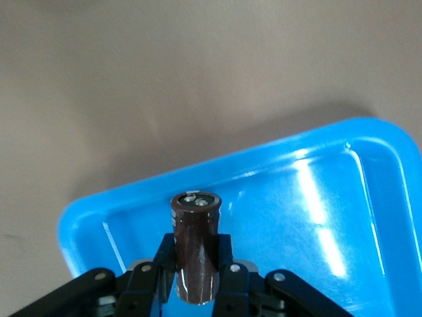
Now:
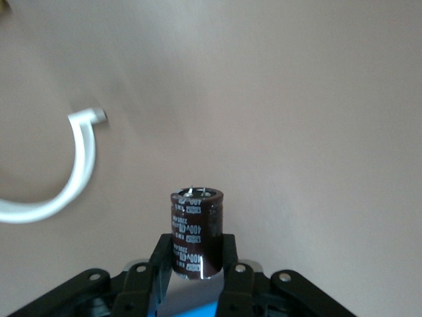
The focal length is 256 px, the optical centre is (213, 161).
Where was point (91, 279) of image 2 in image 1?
on the gripper
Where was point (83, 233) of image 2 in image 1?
[102, 11]
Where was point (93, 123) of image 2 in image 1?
out of view
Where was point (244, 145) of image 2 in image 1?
out of view
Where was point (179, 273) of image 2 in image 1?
moved
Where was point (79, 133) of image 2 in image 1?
out of view
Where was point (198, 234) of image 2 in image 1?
moved
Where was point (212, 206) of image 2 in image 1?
moved
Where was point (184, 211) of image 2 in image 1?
moved
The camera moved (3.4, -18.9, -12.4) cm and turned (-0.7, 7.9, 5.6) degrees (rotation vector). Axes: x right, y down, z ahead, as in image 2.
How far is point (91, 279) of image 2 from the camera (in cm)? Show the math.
Match in image 1: it moves with the camera, so can't triangulate
Depth: about 10.7 cm
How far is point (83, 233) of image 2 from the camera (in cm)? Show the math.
Match in image 1: (102, 11)
Lens distortion: small
Without the rotation = (102, 11) rotated by (0.7, -7.9, -5.6) degrees = (40, 9)
Parallax in y = 9 - 233 = -224 px
Pixels from centre = 9 - 161 = -152 px
Depth = (focal length * move down - pixels from centre * move ahead) / parallax = (256 * (-18.9) - (-152) * (-12.4)) / (-224) = (-4838.4 - 1884.8) / (-224) = -6723.2 / (-224) = 30.0 cm
